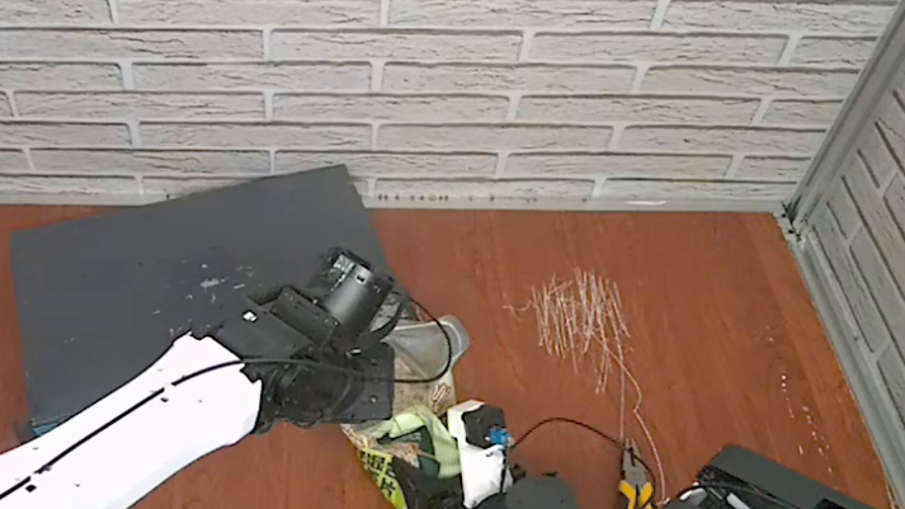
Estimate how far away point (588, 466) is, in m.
0.994
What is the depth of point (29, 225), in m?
1.221
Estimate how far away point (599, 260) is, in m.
1.179
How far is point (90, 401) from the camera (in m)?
0.536
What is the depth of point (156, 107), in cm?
115.2
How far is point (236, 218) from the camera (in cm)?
122.1
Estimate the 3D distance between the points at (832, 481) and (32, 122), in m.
1.022
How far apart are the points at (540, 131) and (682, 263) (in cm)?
25.1
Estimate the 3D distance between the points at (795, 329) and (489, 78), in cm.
47.9
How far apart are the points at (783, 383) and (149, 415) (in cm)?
82.5
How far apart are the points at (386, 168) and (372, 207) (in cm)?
5.7
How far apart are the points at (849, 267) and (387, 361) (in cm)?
75.2
